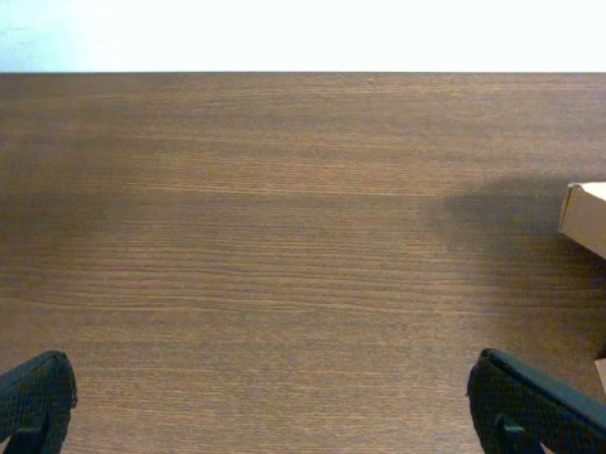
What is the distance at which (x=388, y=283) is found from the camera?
332 mm

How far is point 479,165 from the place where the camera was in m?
0.384

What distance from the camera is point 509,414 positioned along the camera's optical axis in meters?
0.083

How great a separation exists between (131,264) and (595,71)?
0.498 metres

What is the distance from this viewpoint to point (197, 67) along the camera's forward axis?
42.9 centimetres

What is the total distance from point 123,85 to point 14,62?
121mm

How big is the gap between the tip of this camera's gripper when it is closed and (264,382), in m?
0.216

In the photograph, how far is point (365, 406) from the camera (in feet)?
0.953

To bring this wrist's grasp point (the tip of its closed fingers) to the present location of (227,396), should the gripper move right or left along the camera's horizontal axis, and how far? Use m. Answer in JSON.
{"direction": "left", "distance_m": 0.048}

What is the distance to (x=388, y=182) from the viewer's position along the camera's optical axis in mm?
375

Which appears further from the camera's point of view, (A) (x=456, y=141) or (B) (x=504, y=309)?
(A) (x=456, y=141)

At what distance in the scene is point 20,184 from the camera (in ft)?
1.198

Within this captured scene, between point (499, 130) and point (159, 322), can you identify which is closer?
point (159, 322)

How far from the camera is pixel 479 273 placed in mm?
338

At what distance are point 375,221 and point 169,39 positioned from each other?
0.269m

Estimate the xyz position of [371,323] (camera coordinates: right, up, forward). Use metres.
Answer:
(0.052, -0.074, 0.317)

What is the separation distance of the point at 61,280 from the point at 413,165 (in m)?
0.322

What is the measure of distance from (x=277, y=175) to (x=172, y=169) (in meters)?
0.098

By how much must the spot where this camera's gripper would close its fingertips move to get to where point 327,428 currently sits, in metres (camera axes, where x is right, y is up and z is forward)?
(0.023, -0.105, 0.189)

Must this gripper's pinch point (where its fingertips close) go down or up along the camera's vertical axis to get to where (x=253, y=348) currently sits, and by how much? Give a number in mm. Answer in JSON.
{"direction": "down", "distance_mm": 58}

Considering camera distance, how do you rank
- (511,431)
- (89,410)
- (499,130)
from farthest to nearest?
(499,130), (89,410), (511,431)

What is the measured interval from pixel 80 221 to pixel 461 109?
0.376 m

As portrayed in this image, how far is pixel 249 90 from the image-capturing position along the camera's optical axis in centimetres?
42.2

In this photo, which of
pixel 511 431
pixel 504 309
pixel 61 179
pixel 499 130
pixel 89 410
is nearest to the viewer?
pixel 511 431

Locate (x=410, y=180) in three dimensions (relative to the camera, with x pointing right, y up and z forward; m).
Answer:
(0.097, 0.042, 0.376)

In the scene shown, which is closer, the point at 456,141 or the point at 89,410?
the point at 89,410

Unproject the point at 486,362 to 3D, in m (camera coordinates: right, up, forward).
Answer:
(0.040, -0.030, 0.092)
